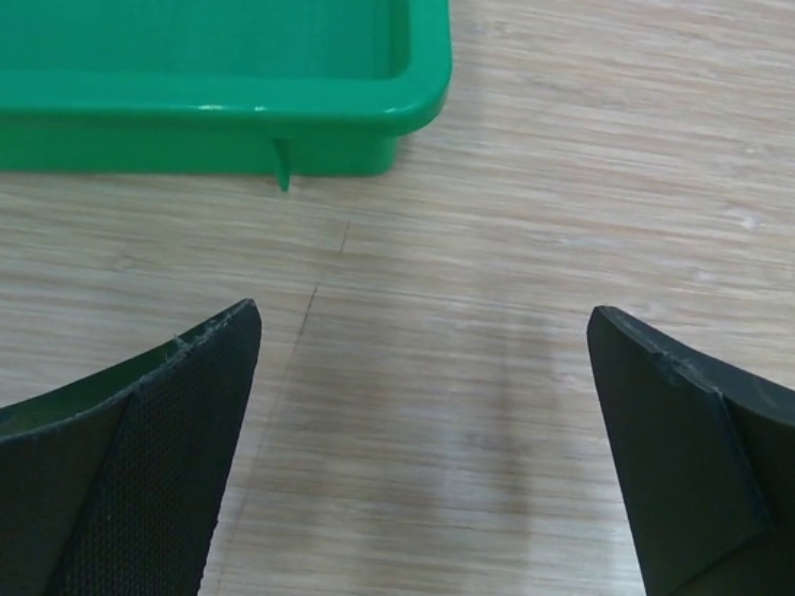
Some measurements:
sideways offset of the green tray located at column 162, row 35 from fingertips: left: 10.5 centimetres
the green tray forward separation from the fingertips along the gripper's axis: 12.4 centimetres
